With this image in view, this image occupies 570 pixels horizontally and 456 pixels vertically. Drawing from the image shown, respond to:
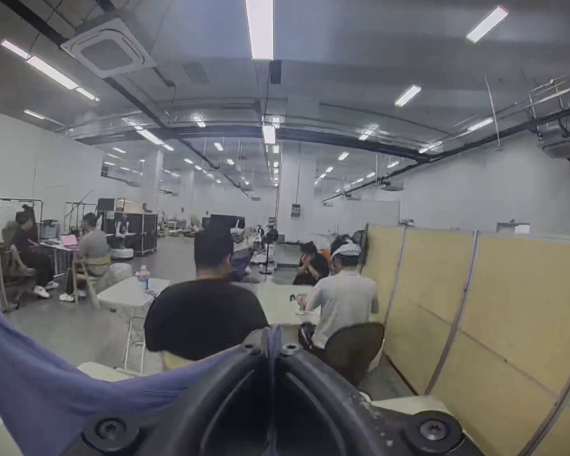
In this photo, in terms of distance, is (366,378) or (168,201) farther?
(168,201)

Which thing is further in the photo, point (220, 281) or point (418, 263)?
point (418, 263)

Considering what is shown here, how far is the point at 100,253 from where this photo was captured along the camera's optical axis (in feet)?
7.986

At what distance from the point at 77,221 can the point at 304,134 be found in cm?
599.7

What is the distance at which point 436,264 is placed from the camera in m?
1.642

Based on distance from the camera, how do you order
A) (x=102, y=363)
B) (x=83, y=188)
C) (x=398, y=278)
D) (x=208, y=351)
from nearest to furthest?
1. (x=208, y=351)
2. (x=102, y=363)
3. (x=398, y=278)
4. (x=83, y=188)

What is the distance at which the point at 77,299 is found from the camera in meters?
2.315

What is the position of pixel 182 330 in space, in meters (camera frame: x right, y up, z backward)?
(-0.443, -0.442, -0.874)

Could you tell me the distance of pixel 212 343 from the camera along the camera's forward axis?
0.893 m

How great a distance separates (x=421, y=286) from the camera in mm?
1795

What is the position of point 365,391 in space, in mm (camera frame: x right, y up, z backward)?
(718, -1418, -1601)

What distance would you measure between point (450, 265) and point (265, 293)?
1.964 meters

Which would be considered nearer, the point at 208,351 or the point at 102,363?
the point at 208,351

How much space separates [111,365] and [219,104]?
661.1 cm

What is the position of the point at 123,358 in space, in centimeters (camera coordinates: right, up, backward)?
(-149.3, -120.6, -156.0)

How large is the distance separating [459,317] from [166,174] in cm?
818.1

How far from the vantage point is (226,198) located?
708.6 centimetres

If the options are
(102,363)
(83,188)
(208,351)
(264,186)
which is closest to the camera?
(208,351)

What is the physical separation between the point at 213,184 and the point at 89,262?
5.120 m

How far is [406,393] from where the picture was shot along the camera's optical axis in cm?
151.0

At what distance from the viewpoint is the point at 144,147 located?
248.04 inches

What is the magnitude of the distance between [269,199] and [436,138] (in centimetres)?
592.7

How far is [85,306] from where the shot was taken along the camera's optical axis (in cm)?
227.2
